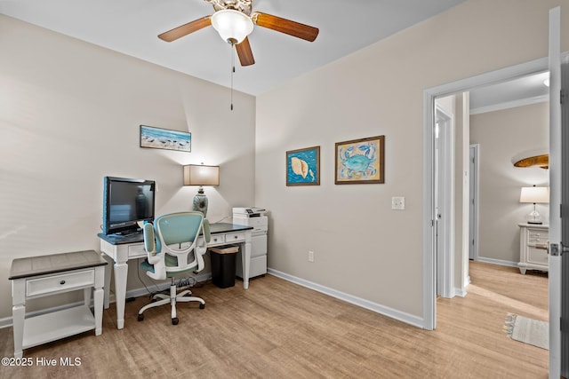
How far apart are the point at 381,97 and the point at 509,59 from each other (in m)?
1.01

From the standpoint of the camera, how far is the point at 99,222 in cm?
289

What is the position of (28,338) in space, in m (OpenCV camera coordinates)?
(-1.90, 1.11, 2.05)

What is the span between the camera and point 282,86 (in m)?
3.91

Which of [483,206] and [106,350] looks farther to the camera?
[483,206]

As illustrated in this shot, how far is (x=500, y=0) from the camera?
6.72ft

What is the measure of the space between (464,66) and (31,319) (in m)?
4.17

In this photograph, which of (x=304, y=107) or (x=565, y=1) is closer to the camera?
(x=565, y=1)

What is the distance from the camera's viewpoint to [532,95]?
421 centimetres

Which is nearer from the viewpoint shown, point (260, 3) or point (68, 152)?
point (260, 3)

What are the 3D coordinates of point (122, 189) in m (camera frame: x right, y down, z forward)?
(-1.60, 0.00, 2.71)

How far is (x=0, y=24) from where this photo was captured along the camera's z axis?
2.40 m

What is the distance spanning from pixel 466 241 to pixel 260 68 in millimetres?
3377

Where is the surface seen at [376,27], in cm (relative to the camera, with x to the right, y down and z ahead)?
(85, -150, 254)

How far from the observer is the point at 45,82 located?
2.61 m

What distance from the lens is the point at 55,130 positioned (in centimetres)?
266

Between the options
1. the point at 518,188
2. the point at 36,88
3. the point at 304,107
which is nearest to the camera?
the point at 36,88

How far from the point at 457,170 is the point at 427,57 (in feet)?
4.95

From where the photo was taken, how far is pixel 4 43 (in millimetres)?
2424

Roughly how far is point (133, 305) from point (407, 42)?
3.82 m

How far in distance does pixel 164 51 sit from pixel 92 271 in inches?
91.0

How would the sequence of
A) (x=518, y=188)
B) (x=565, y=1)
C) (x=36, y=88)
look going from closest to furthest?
1. (x=565, y=1)
2. (x=36, y=88)
3. (x=518, y=188)

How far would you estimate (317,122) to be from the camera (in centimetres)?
342
